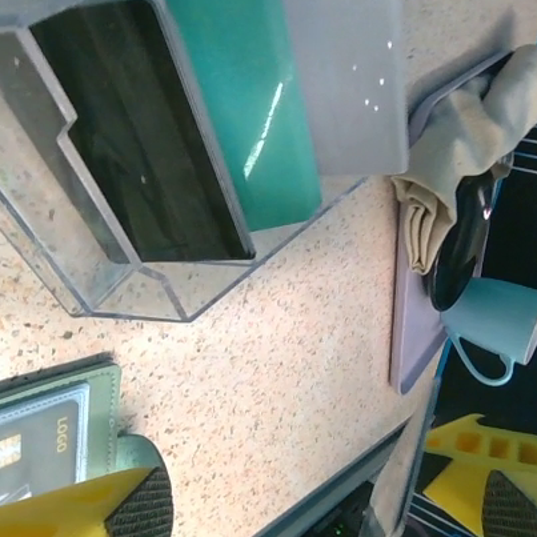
[request] Find the left/right offset of the teal card @ column 243, row 107 relative to the tips of the gripper.
A. right by 0.027 m
B. left by 0.027 m
[reply] B
[request] Is the teal card @ column 243, row 107 beyond where the jaws end up after a 0.075 m advance along their pointing direction?
A. No
B. Yes
[reply] B
